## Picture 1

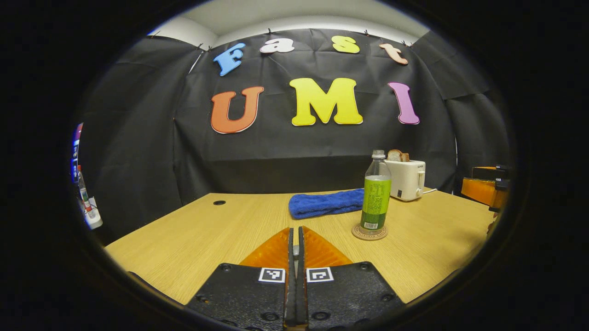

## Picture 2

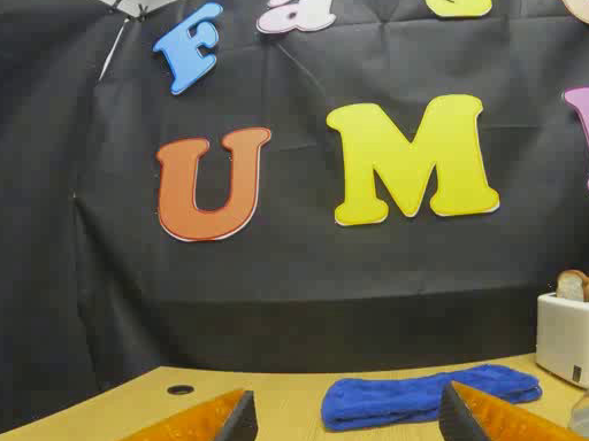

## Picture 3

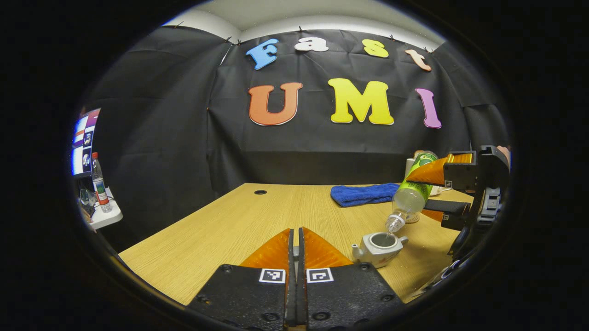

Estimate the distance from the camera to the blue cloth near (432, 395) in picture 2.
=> Around 447 mm.
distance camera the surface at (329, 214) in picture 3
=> It's 396 mm away.
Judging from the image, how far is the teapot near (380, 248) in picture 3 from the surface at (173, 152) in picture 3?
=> 848 mm or so.
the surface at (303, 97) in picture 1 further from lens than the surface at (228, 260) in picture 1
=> yep
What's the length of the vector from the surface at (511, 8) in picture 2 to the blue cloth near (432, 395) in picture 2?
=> They're about 1044 mm apart.
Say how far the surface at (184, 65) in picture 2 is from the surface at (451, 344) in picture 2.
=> My estimate is 1036 mm.
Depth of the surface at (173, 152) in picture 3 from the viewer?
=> 542 mm from the camera.
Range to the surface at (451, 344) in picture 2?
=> Maybe 620 mm.
